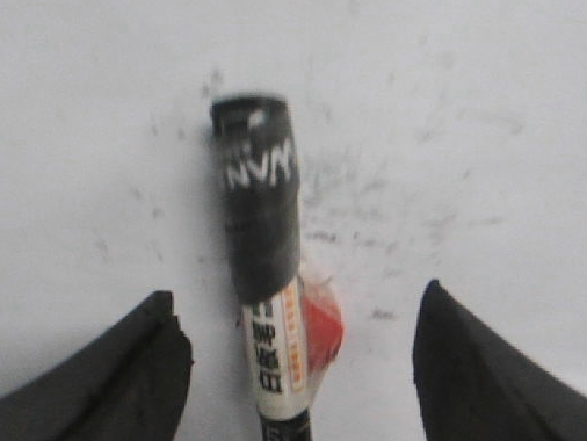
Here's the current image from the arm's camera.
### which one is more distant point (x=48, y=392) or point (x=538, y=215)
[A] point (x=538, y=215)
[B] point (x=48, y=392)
A

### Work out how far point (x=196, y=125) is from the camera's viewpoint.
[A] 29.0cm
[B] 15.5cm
B

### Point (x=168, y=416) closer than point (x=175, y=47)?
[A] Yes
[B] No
A

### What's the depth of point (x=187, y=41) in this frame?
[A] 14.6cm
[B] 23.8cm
A

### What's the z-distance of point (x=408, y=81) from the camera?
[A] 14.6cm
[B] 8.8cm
A

